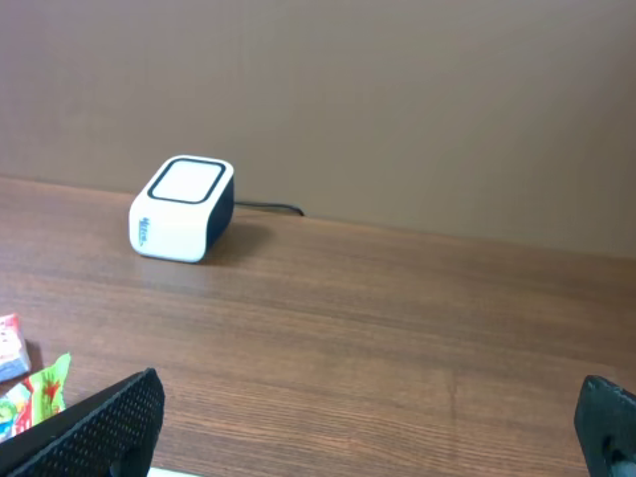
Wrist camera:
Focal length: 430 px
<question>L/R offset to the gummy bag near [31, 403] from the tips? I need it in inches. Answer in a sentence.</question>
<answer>For the fingers to line up with the gummy bag near [31, 403], the hand should shift 8.3 in left.</answer>
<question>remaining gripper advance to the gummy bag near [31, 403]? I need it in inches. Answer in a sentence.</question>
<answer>Along where the gripper points, the separation between its tips and the gummy bag near [31, 403] is 4.9 in.</answer>
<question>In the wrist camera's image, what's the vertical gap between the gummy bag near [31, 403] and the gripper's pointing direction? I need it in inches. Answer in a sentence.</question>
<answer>In the gripper frame, the vertical correction needed to align with the gummy bag near [31, 403] is 5.2 in down.</answer>
